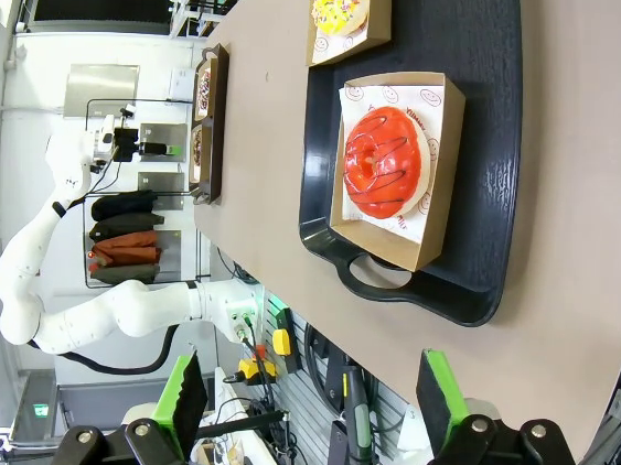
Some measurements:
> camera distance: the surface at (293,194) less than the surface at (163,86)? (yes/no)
yes
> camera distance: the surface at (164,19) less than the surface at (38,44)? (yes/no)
no
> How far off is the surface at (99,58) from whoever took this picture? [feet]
around 12.7 ft
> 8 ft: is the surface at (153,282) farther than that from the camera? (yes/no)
yes
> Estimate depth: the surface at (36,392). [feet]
around 12.3 ft
